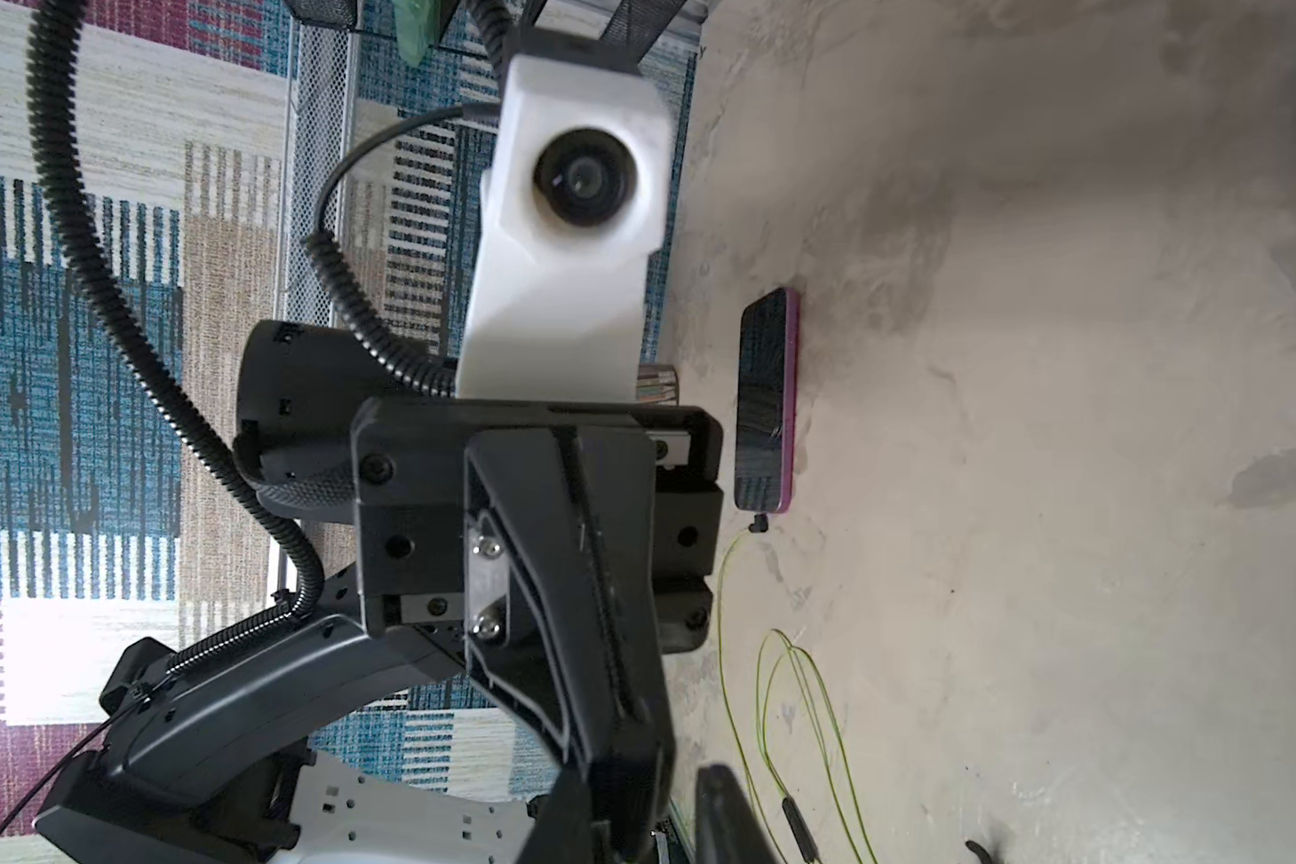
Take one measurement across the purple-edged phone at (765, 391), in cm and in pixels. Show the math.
True size ≈ 14.9 cm
Edges: (762, 512), (769, 293)
Apparent size = sqrt((769 - 762)^2 + (512 - 293)^2) = 219 px
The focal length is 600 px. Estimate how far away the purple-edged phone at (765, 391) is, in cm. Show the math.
Depth = focal length * true size / apparent size = 600 * 14.9 / 219 = 40.8 cm
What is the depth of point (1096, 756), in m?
0.211
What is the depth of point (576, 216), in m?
0.141
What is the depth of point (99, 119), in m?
0.577
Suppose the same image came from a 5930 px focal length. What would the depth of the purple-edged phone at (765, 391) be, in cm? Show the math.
Depth = focal length * true size / apparent size = 5930 * 14.9 / 219 = 403.5 cm
